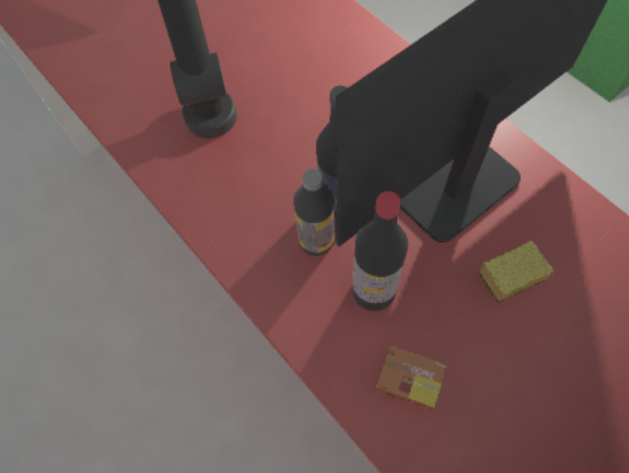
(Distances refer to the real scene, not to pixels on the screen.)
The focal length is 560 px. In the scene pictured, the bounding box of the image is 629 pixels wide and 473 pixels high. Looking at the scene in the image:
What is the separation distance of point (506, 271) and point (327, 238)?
303 millimetres

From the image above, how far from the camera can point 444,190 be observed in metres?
1.044

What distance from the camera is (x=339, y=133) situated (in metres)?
0.637

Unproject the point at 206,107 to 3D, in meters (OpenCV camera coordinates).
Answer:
(-0.204, -0.243, 1.079)

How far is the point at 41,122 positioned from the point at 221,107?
1.209 m

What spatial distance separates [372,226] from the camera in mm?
763

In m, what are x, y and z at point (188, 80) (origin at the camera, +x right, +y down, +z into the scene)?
(-0.224, -0.276, 1.014)

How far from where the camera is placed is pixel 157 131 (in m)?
1.144

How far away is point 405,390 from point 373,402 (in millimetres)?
57

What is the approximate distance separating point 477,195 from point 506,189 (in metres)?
0.055

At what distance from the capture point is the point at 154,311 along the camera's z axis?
1.680 m

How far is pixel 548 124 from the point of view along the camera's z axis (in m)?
1.938

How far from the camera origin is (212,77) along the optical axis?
1.019m

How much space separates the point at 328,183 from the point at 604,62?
4.681 ft

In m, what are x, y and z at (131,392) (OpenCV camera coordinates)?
(-0.516, 0.440, 1.572)

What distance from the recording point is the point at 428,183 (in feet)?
3.462

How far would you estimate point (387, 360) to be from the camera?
0.889 metres
